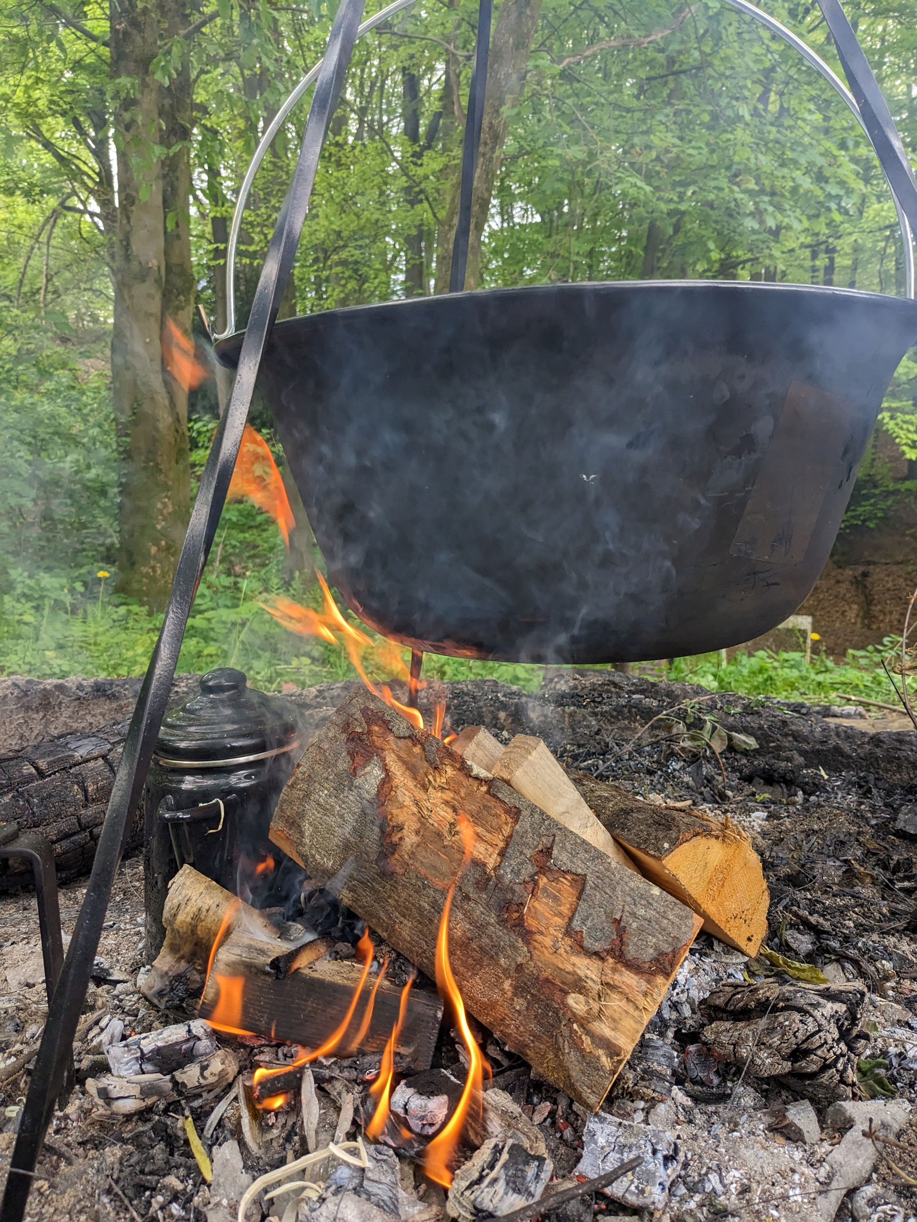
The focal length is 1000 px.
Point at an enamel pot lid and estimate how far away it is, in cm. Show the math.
Position in the image: (226, 725)
Opposite edges: (158, 739), (295, 712)
Size in the image = √((295 − 158)² + (739 − 712)²) = 140 px
Real size ≈ 10.5 cm
Distance from the camera = focal length × real size / size in the image = 1000 × 10.5 / 140 = 75.0 cm
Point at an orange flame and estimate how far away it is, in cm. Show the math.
Position in the image: (474, 1057)
Opposite edges: (445, 1186), (460, 815)
Size in the image = √((460 − 445)² + (1186 − 815)²) = 371 px
Real size ≈ 21.4 cm
Distance from the camera = focal length × real size / size in the image = 1000 × 21.4 / 371 = 57.7 cm
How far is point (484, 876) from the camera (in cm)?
62.3
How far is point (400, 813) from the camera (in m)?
0.644
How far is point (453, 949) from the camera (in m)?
0.618
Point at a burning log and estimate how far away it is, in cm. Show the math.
Position in the image: (509, 897)
Opposite edges: (310, 747), (645, 1025)
Size in the image = √((645 − 310)² + (1025 − 747)²) = 435 px
Real size ≈ 27.0 cm
Distance from the camera = focal length × real size / size in the image = 1000 × 27.0 / 435 = 62.1 cm
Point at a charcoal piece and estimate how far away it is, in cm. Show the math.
Position in the image: (790, 1034)
Opposite edges: (701, 1011), (862, 1052)
Size in the image = √((862 − 701)² + (1052 − 1011)²) = 166 px
Real size ≈ 10.4 cm
Distance from the camera = focal length × real size / size in the image = 1000 × 10.4 / 166 = 62.7 cm
